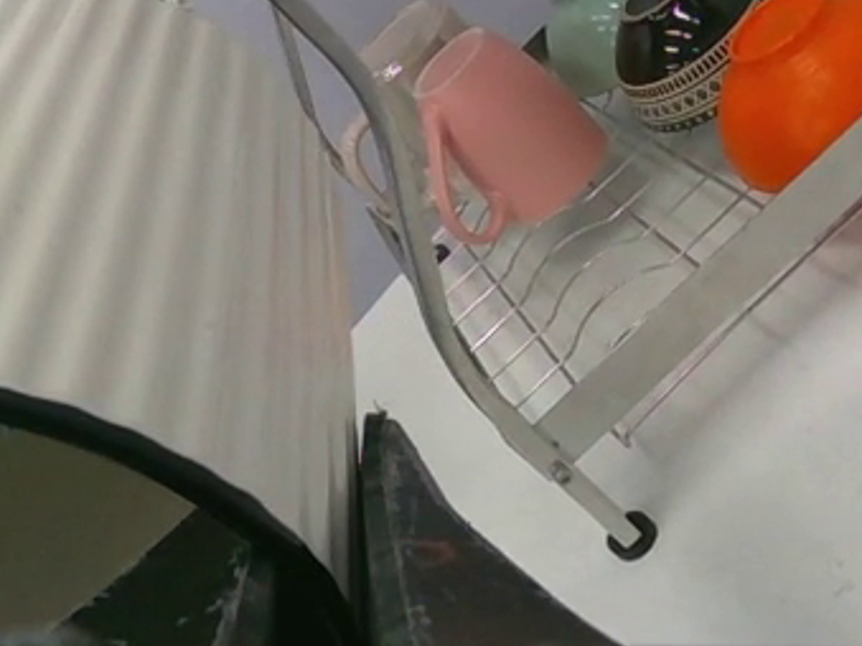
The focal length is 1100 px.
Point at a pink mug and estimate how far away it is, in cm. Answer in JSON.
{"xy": [512, 130], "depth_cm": 63.5}
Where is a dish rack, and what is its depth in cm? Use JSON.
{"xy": [578, 311], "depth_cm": 66.4}
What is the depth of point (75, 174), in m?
0.12
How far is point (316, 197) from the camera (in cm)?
15.2
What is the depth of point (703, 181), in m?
0.65
